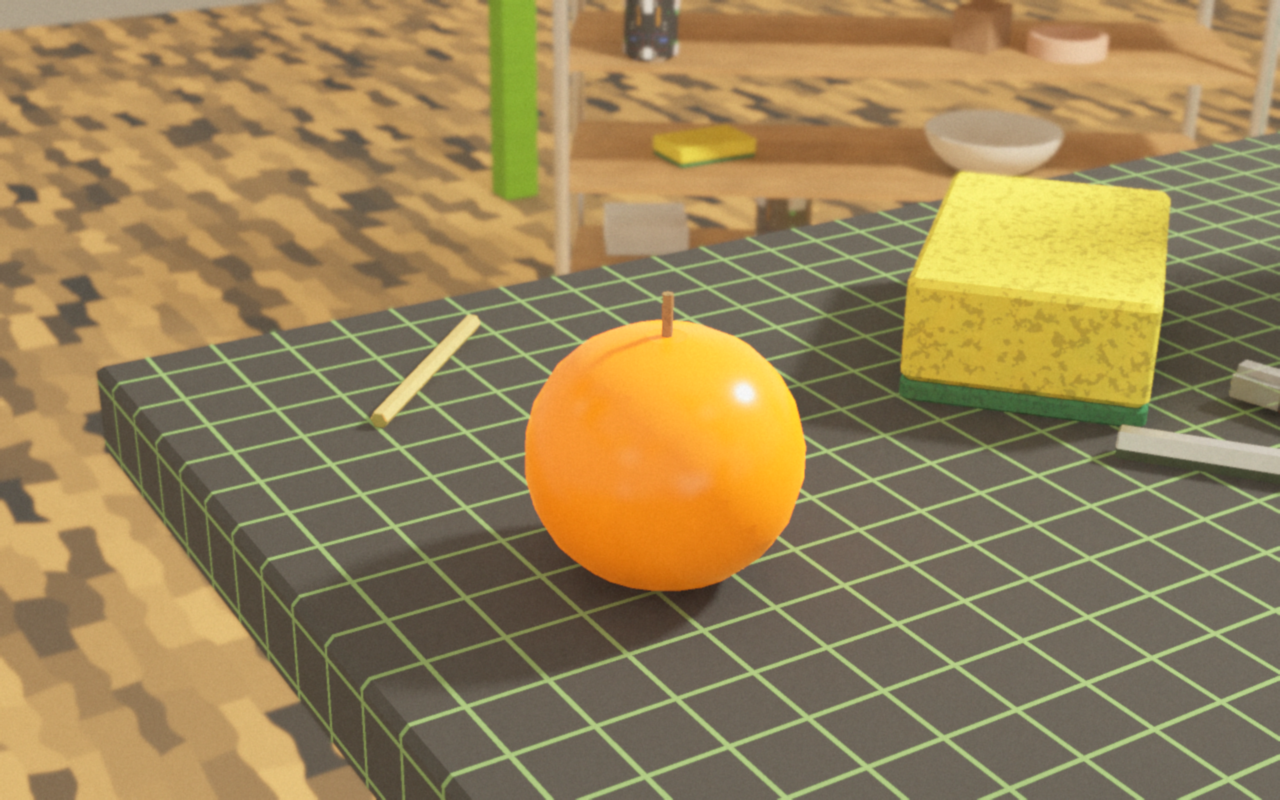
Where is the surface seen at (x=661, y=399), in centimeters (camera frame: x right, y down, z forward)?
(0.5, 0.0, 39.3)

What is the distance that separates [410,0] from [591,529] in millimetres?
4866

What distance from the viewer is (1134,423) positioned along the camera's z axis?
507mm

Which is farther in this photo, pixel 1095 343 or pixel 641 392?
pixel 1095 343

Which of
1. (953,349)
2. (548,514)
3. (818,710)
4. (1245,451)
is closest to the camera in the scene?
(818,710)

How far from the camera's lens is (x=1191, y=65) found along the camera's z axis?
6.951ft

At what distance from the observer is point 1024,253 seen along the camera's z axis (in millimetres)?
530

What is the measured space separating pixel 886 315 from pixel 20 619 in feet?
5.654

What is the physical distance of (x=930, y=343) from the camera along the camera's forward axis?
515mm

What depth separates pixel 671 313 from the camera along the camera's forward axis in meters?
0.407

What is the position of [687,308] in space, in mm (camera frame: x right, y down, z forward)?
(15, -30, 587)

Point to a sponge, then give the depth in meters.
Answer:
(1038, 300), 0.501 meters

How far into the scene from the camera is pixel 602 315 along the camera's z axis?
581 millimetres

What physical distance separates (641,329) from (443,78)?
400.1 centimetres

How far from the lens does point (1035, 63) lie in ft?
6.947

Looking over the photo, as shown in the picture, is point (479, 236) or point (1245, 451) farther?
point (479, 236)

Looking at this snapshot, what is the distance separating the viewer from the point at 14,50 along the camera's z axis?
450.8 cm

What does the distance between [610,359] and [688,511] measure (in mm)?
39
